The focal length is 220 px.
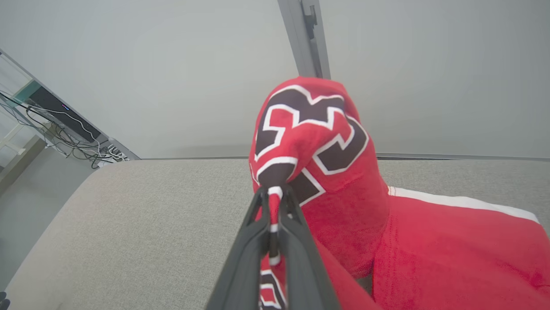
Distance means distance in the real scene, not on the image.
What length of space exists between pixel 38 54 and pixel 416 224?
1.080 metres

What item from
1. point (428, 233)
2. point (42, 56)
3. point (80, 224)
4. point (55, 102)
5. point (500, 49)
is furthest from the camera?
point (55, 102)

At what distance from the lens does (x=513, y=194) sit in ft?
0.847

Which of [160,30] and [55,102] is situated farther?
[55,102]

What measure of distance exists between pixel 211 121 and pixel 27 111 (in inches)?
51.79

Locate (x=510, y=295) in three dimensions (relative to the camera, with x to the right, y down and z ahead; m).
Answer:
(0.199, 0.118, 0.175)

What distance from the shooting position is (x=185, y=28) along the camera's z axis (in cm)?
47.8

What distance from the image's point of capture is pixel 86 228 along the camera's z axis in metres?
0.455

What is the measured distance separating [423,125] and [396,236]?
0.434 metres

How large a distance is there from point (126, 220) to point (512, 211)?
1.931 feet

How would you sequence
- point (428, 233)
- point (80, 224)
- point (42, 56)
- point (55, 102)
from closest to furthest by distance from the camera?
1. point (428, 233)
2. point (80, 224)
3. point (42, 56)
4. point (55, 102)

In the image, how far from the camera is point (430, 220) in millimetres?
220

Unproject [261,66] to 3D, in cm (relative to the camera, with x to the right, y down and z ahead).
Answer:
(-3.3, -20.8, 51.5)

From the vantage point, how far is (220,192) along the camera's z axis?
0.394 metres

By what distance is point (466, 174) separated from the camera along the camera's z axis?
29.2cm

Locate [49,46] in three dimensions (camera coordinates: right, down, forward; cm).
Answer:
(-68.0, -32.9, 61.0)

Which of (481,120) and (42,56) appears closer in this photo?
(481,120)

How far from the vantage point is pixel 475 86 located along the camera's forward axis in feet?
1.399

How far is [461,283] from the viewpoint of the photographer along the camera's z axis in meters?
0.184

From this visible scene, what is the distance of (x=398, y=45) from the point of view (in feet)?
1.332

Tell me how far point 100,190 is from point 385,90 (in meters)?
0.739

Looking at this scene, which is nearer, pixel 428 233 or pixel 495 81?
pixel 428 233

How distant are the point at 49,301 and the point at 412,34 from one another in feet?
2.658
